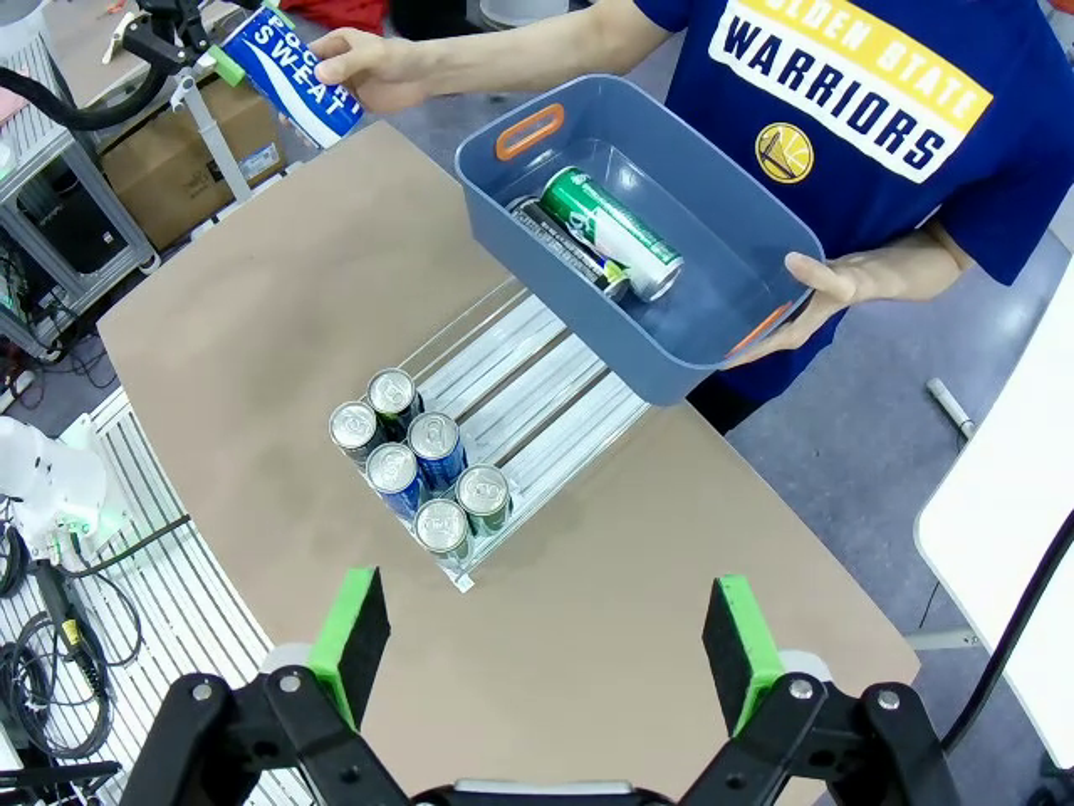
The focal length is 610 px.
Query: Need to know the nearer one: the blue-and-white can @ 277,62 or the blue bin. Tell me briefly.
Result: The blue-and-white can, it seems.
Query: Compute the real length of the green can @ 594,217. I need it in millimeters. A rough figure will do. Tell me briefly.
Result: close to 138 millimeters
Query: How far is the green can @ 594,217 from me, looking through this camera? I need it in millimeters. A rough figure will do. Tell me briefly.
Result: Somewhere near 489 millimeters.
